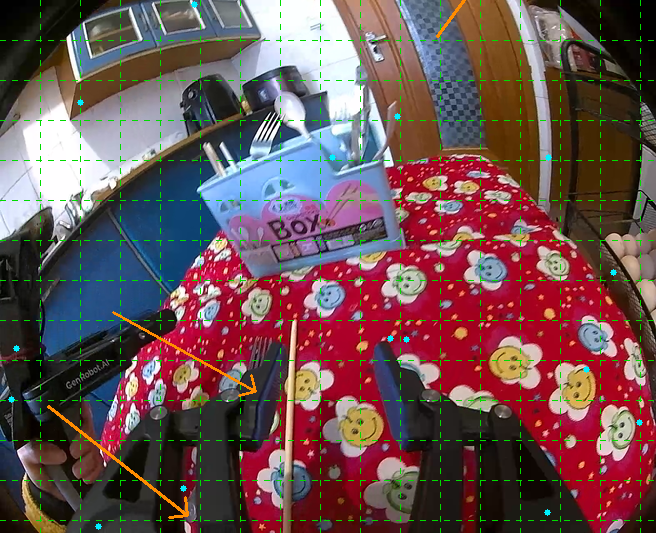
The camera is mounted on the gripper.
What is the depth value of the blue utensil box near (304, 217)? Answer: 0.232m
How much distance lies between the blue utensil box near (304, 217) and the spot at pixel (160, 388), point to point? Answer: 0.245m
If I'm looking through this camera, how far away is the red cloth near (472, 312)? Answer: 0.167m
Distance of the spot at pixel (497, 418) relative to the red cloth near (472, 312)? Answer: 0.121m
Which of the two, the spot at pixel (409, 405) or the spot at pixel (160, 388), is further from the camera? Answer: The spot at pixel (160, 388)
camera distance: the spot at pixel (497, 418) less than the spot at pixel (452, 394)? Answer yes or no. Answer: Yes
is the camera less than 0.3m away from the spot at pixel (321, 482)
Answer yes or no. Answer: Yes
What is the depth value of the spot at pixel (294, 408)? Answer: 0.166m
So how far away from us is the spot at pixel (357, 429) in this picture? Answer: 0.140m
